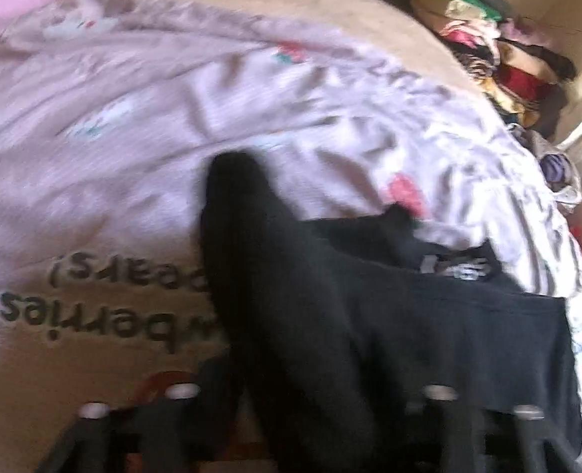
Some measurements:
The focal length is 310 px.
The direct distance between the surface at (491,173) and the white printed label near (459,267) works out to 276 millimetres.
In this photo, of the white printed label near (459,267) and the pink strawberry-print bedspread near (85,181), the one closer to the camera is the pink strawberry-print bedspread.
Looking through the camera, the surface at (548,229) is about 421 millimetres away.
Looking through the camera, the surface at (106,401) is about 119 millimetres away.
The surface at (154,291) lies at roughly 158 millimetres from the camera.
